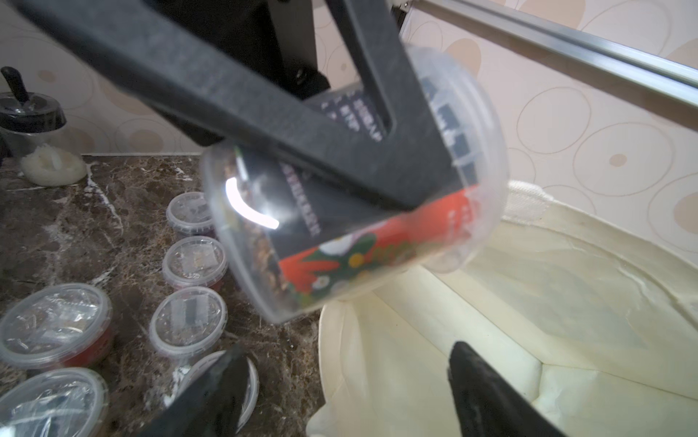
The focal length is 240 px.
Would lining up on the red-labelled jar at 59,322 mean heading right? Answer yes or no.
no
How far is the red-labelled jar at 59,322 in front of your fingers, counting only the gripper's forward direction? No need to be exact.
93 mm
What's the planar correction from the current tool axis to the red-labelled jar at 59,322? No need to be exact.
left 262 mm; down 90 mm
